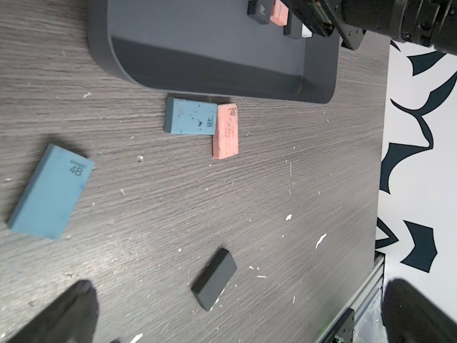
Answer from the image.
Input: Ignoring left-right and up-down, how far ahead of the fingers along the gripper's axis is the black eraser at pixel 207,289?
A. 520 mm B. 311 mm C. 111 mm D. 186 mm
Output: C
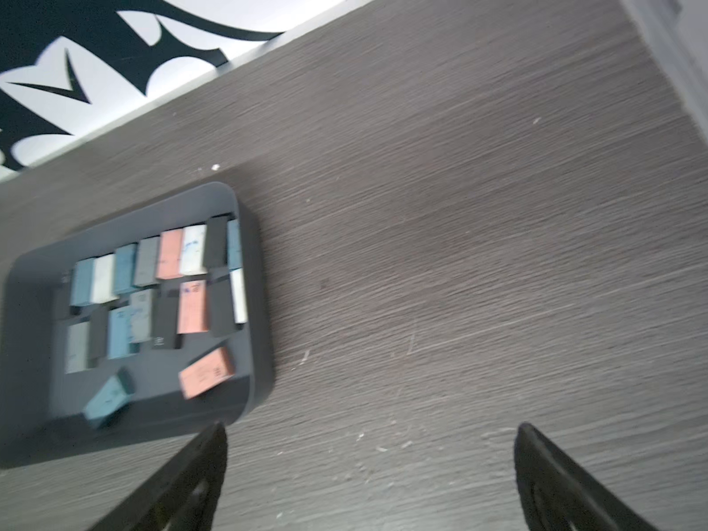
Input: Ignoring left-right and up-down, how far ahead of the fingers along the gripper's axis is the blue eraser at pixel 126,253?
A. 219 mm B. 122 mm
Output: A
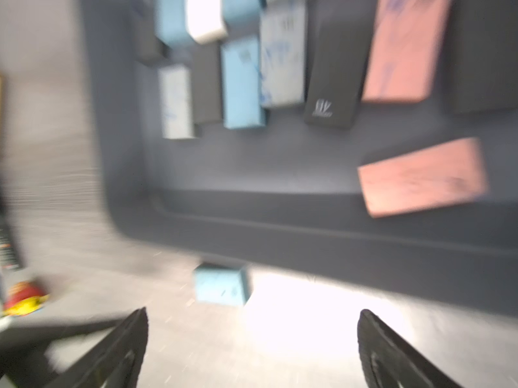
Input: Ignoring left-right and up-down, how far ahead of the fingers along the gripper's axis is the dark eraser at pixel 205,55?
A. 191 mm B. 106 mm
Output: B
